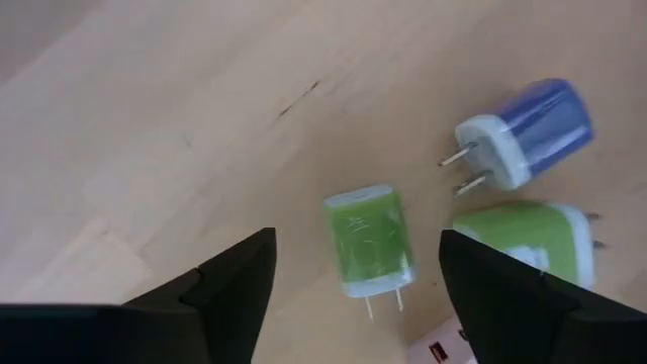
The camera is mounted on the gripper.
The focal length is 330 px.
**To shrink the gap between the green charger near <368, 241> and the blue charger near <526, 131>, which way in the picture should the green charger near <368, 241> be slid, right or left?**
right

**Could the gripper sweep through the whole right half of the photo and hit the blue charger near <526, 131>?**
yes

